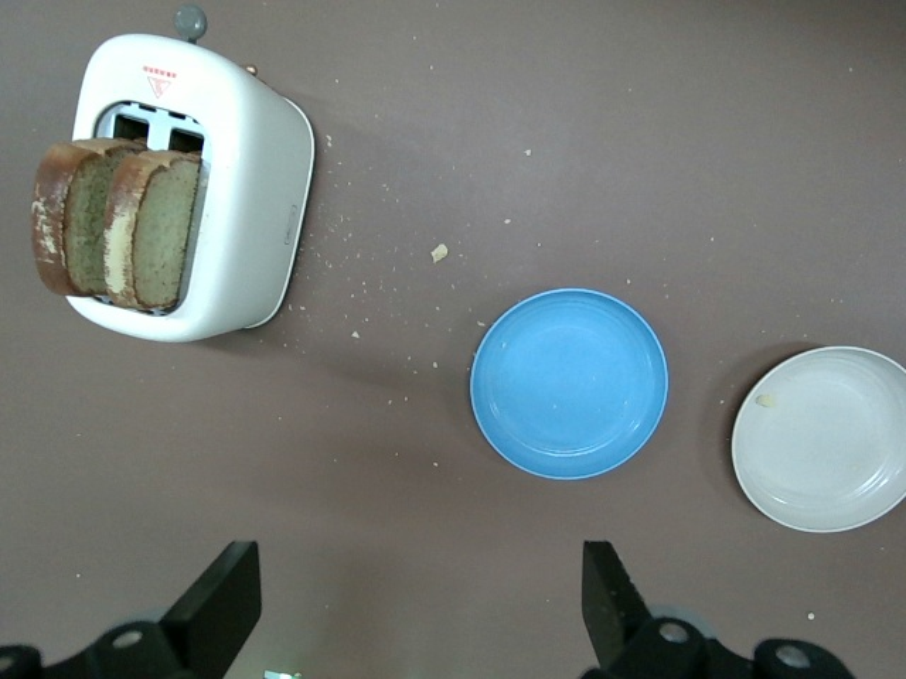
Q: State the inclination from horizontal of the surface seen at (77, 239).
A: 85°.
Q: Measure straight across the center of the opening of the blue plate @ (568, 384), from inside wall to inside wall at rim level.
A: 18.7cm.
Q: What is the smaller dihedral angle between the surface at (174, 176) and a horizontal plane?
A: 89°.
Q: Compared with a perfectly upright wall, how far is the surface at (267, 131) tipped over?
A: 3°.
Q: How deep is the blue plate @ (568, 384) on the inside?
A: 1.6cm.
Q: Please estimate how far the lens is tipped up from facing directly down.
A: 9°.
